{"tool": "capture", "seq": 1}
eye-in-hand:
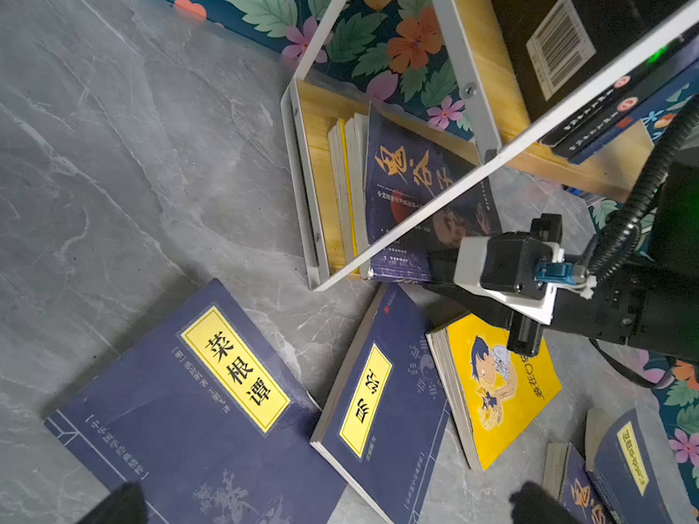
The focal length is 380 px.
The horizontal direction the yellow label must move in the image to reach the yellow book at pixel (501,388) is right.
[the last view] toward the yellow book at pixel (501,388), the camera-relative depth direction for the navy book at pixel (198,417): farther
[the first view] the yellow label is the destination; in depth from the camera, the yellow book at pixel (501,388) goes closer
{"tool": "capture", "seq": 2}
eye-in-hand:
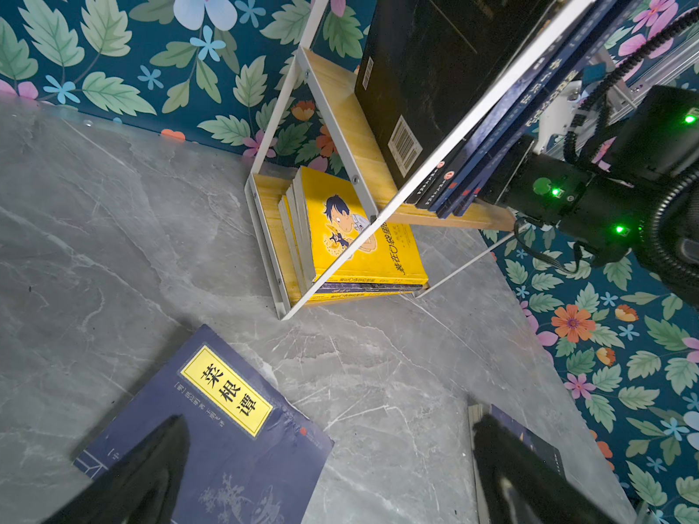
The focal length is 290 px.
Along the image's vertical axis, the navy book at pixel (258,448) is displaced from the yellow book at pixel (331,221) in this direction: down.
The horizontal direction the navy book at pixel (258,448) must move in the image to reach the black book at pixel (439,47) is right.
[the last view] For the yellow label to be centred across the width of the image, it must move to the right.
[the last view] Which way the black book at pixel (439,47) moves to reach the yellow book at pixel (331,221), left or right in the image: left.
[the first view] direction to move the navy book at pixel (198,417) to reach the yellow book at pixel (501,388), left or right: right
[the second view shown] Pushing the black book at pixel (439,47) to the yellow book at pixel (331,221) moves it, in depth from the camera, farther
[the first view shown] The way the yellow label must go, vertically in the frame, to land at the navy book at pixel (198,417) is down.
